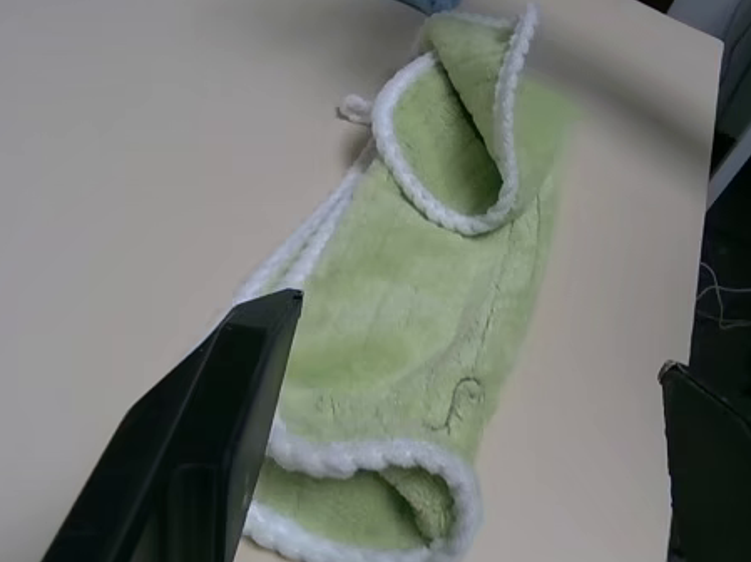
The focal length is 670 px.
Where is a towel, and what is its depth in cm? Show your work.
Pixel: (418, 261)
Endpoints: (274, 253), (529, 317)
Size in pixels = sqrt((529 - 274)**2 + (317 - 253)**2) = 263 px
Real size ~ 11.1 cm
Depth = focal length * real size / size in pixels = 670 * 11.1 / 263 = 28.3 cm
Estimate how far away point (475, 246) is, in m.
0.312
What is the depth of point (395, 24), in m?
0.464
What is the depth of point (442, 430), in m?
0.223
